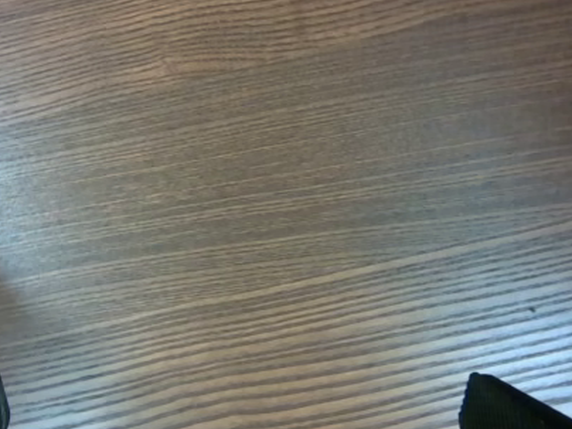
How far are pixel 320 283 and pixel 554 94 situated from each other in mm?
161

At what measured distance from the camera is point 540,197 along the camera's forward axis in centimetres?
26.7

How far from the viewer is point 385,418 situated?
27.2cm

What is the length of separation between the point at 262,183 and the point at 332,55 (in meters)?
0.076

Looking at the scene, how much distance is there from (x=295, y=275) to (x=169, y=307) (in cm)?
7.3

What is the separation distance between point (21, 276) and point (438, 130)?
242mm

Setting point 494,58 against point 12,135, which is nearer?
point 12,135

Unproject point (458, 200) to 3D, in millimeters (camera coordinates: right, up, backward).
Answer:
(93, 8, -263)

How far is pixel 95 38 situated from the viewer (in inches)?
9.19

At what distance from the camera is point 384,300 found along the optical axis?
26.4 cm

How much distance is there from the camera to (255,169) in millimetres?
249

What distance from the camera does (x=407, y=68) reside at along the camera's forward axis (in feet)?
0.828

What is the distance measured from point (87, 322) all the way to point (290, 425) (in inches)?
5.20

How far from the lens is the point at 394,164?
0.257 meters

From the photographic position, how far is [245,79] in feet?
0.800

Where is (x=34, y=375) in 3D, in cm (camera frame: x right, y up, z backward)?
(-14.4, -9.3, -24.8)

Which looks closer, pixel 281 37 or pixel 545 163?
pixel 281 37

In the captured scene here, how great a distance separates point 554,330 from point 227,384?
0.622ft

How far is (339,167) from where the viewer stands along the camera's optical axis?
0.254 m

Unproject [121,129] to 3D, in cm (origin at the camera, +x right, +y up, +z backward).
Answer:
(-8.8, 4.6, -23.9)
